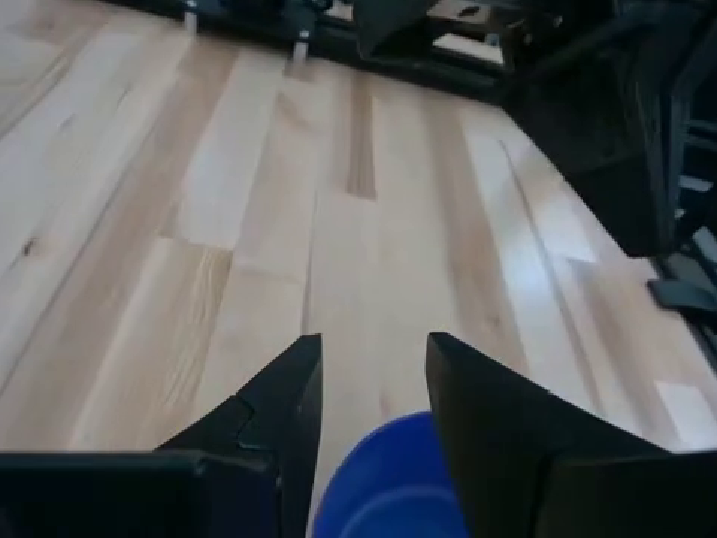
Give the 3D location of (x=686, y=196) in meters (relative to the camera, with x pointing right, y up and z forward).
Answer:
(0.408, 0.090, 0.619)

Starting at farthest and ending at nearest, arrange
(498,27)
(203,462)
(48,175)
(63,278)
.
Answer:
(48,175)
(63,278)
(498,27)
(203,462)

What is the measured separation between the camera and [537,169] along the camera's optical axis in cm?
47.4

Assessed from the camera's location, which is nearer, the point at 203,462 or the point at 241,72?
the point at 203,462

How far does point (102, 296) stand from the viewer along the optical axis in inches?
9.58

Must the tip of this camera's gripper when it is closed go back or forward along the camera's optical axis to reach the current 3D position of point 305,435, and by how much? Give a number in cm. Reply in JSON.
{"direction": "back", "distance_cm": 3.3}

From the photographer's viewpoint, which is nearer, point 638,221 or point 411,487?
point 638,221

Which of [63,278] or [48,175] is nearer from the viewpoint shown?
[63,278]

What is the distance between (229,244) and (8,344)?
0.126 m

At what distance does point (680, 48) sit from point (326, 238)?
0.698 feet

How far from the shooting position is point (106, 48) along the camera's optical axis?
41.0 cm

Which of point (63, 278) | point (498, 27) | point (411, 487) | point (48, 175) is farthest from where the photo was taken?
point (48, 175)

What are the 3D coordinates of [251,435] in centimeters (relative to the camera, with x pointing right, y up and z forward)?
(-1.4, -2.1, 6.1)

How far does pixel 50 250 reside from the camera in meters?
0.252

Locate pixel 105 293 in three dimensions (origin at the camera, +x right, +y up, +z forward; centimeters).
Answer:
(-13.2, -1.3, 24.5)

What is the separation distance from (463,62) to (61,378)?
507 mm

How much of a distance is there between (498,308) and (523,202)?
140 millimetres

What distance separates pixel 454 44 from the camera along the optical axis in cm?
58.4

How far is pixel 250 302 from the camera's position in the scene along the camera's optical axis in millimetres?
268

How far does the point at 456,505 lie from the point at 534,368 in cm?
11.3

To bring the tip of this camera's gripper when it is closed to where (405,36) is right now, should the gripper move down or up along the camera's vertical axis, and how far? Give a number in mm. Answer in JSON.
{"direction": "up", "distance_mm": 86}

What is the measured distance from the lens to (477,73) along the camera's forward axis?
54.0cm

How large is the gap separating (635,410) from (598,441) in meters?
0.283

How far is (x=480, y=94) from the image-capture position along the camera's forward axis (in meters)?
0.538

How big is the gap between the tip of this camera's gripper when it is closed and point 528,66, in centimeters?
11.6

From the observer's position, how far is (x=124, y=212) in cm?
28.6

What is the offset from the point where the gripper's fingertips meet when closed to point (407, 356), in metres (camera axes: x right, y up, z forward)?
(0.022, -0.029, 0.166)
